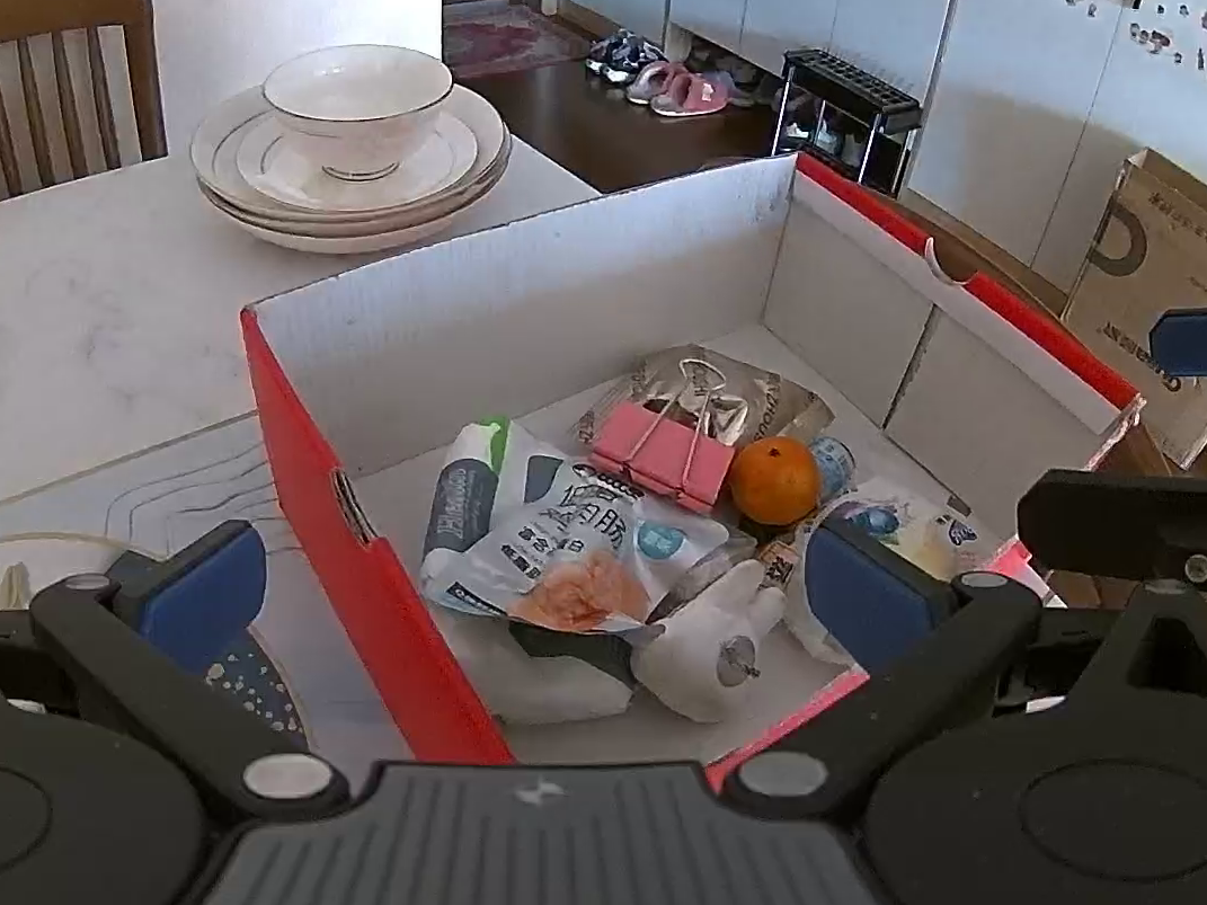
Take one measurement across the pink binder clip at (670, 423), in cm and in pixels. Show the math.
Actual span ≈ 4.7 cm
Edge pixels: (624, 403), (733, 450)
Apparent span = √((733 - 624)² + (450 - 403)²) = 119 px
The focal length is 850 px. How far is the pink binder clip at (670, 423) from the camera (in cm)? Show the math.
Depth = focal length × actual span / apparent span = 850 × 4.7 / 119 = 33.6 cm
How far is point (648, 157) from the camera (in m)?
2.263
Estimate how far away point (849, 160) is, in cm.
204.8
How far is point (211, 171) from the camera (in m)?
0.473
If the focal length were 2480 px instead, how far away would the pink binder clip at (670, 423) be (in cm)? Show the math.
Depth = focal length × actual span / apparent span = 2480 × 4.7 / 119 = 97.9 cm
